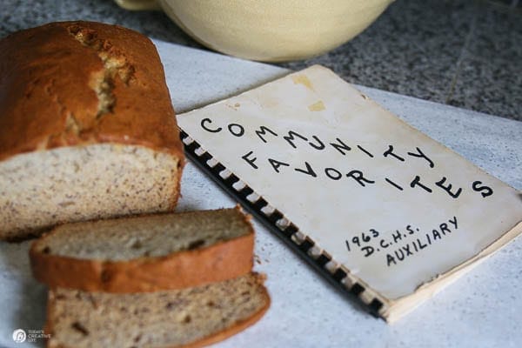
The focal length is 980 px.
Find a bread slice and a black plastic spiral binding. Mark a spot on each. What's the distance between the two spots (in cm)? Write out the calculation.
Bread slice: at (146, 252), depth ≈ 48.5 cm
Black plastic spiral binding: at (274, 222), depth ≈ 54.6 cm
Offset in the image plane ≈ 6.5 cm
Depth offset = 54.6 − 48.5 = 6.1 cm
Distance = √(offset in the image plane² + depth offset²) = √(6.5² + 6.1²) = 8.9 cm
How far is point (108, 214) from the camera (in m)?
0.535
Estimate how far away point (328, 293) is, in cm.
51.7
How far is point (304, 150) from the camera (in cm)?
59.3
